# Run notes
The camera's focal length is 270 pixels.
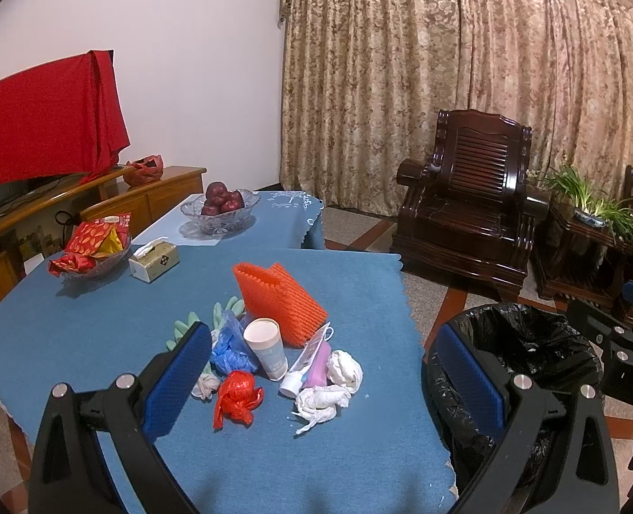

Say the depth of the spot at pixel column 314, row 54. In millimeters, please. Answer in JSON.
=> {"value_mm": 2054}
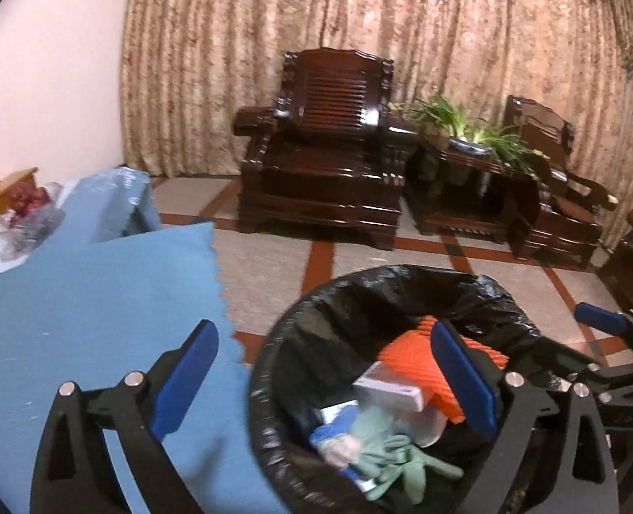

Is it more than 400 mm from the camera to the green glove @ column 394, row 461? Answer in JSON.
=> {"value": false}
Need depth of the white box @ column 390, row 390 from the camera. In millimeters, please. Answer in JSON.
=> {"value_mm": 286}
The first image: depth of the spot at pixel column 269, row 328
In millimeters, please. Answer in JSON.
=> {"value_mm": 369}
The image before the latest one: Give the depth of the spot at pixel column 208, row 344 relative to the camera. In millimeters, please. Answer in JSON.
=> {"value_mm": 109}
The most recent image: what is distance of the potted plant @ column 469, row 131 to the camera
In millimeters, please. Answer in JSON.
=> {"value_mm": 1267}
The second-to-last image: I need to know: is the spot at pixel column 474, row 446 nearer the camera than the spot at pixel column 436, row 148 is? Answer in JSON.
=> {"value": true}
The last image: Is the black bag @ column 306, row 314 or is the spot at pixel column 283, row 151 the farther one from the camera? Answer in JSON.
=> {"value": "spot at pixel column 283, row 151"}
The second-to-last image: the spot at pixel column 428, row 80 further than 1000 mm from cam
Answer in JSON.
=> {"value": true}
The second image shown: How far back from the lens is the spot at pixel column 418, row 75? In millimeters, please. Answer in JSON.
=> {"value_mm": 1441}
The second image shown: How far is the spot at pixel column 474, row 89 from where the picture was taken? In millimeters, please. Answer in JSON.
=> {"value_mm": 1430}
